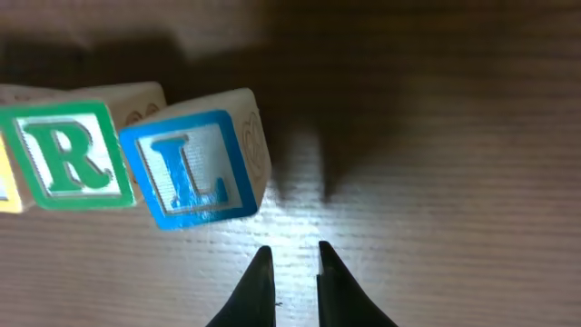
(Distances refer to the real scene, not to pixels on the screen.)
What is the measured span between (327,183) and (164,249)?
7.4 cm

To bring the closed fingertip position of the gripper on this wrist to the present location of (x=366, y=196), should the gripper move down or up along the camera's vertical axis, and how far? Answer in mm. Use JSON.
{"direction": "up", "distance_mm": 22}

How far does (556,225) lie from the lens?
0.348 ft

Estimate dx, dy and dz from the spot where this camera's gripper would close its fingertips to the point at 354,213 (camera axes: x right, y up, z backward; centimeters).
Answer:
(2.5, 1.6, -1.6)

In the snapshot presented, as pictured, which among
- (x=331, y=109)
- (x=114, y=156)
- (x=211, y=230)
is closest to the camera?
(x=114, y=156)

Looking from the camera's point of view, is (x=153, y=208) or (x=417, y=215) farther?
(x=417, y=215)

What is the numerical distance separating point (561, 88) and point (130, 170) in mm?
128

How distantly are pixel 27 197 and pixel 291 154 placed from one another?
0.080 meters

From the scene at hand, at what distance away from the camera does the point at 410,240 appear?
113 mm

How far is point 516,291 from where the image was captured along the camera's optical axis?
0.118 meters

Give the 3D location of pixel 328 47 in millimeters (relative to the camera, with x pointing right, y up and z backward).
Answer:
(12, 35, -90)

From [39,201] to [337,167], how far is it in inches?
3.57

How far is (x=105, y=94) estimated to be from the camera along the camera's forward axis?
0.081 m

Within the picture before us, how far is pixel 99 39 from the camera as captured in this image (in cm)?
9.4

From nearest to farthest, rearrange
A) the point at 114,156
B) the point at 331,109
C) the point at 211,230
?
the point at 114,156, the point at 331,109, the point at 211,230

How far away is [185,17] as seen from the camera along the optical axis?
0.089 m

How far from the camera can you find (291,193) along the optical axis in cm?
10.9

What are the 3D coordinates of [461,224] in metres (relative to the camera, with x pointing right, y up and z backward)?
(0.065, -0.023, -0.109)

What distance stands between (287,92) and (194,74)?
3.1 centimetres

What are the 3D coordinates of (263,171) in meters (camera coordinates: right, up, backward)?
(-0.007, -0.003, -0.089)

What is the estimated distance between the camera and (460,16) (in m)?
0.084

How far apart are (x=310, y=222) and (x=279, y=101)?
47 millimetres

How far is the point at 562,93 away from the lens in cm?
8.9

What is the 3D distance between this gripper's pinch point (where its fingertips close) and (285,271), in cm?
3.0

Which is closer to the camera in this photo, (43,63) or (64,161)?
(64,161)

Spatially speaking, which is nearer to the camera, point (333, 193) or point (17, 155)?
point (17, 155)

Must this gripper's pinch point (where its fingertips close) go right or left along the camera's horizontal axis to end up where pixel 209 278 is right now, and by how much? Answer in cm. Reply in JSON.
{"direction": "left", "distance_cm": 3.4}
